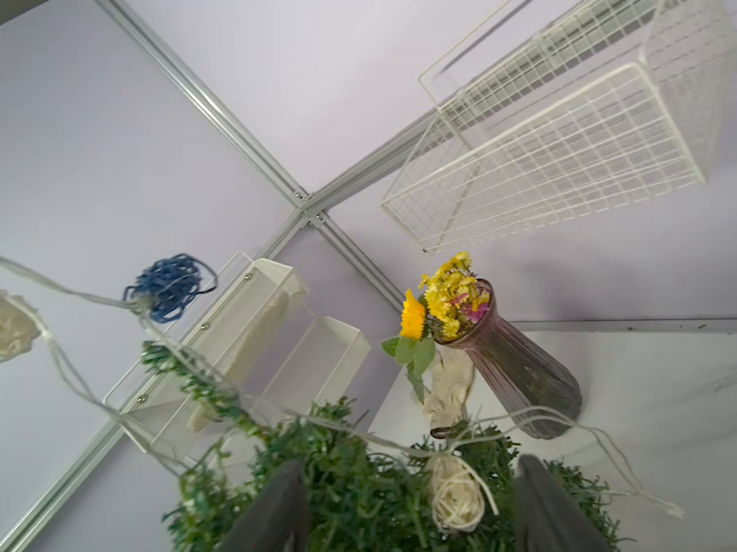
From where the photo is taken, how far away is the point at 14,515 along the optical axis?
2.103 feet

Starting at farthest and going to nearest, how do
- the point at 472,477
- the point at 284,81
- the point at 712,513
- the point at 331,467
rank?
the point at 284,81
the point at 712,513
the point at 472,477
the point at 331,467

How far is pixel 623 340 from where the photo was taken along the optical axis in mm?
533

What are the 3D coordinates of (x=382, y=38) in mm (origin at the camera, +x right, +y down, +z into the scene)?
(19, -268, 459)

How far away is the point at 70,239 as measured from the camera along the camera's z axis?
0.696 metres

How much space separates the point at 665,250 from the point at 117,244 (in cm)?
84.5

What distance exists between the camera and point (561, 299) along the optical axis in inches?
24.69

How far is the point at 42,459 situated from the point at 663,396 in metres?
0.882

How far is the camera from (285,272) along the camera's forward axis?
71.9cm

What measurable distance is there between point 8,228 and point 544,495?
33.05 inches

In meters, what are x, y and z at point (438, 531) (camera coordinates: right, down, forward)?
(0.033, 0.108, 0.181)

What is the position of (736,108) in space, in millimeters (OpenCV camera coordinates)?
(320, -135, 303)

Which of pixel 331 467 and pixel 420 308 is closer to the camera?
pixel 331 467

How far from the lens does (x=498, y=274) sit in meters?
0.680

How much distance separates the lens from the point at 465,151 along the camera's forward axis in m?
0.465

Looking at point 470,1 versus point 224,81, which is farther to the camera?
point 224,81

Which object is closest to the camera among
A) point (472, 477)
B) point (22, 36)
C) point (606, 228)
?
point (472, 477)

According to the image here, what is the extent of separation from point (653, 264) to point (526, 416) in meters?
0.249

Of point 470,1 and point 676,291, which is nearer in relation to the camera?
point 470,1

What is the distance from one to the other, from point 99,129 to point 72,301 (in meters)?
0.283

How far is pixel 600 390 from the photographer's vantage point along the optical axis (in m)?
0.514

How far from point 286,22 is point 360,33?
12.8 cm

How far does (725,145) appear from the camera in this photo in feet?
1.079
